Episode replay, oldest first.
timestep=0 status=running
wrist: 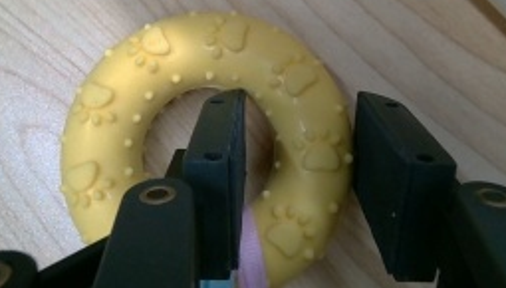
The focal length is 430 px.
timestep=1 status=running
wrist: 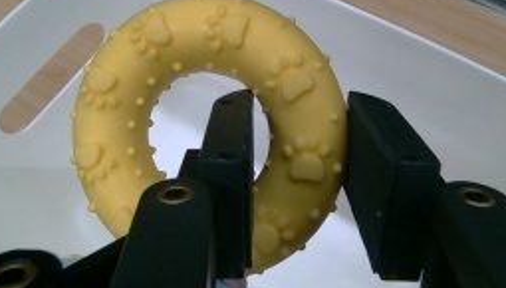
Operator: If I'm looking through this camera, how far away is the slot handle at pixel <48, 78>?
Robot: Roughly 0.374 m
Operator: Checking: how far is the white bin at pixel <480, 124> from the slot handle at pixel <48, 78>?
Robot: Roughly 0.337 m
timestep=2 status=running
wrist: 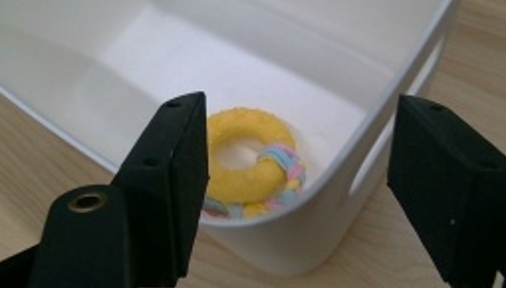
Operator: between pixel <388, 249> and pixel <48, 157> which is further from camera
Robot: Pixel <48, 157>
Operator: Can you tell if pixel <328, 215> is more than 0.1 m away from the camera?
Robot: Yes
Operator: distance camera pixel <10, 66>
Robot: Roughly 0.282 m
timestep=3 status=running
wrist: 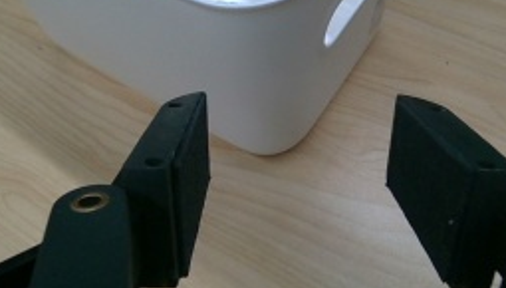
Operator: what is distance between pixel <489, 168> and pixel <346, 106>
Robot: Roughly 0.241 m
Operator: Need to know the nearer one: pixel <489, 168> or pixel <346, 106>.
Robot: Pixel <489, 168>
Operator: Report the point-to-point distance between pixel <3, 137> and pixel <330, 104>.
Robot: Roughly 0.247 m
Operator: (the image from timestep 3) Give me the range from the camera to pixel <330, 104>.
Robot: Roughly 0.312 m
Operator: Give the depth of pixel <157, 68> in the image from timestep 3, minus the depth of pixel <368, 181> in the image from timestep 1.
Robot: 0.172 m
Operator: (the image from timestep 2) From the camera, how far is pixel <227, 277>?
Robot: Roughly 0.269 m
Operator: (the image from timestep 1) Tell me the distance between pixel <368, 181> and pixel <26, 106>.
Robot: Roughly 0.355 m
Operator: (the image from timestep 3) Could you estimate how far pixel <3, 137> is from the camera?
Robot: Roughly 0.330 m
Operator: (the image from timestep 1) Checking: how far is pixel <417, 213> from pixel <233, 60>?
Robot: Roughly 0.048 m
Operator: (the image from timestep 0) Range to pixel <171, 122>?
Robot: Roughly 0.111 m
